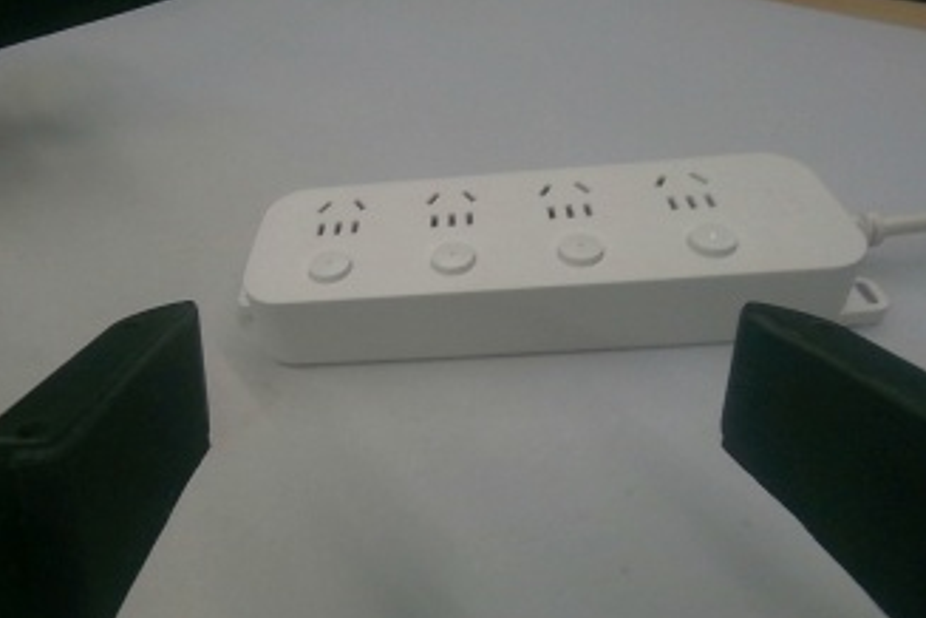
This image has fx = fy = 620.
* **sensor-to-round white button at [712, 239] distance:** 20 cm
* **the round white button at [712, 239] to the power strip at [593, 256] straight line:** 4 cm
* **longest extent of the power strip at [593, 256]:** 20 cm
